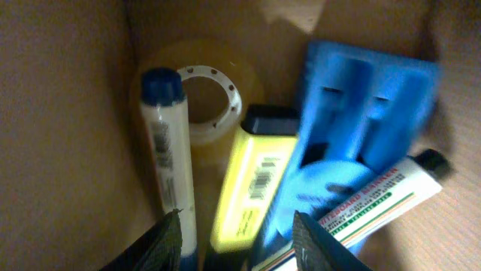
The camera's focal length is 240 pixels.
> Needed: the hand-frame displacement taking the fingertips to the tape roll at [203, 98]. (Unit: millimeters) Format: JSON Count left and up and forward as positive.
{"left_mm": 17, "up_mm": 38, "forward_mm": 44}
